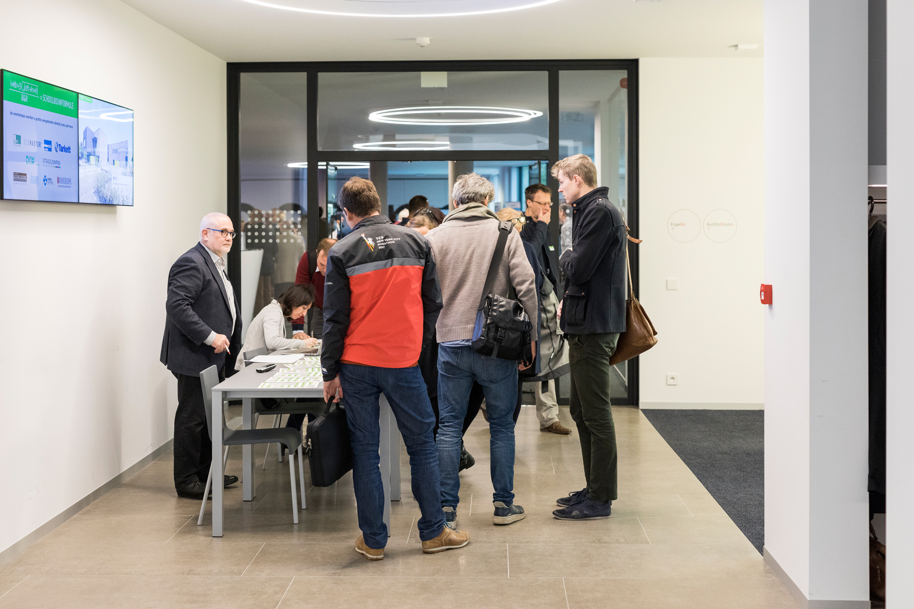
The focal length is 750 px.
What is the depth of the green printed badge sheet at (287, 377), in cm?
372.3
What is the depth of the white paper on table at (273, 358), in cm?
442.2
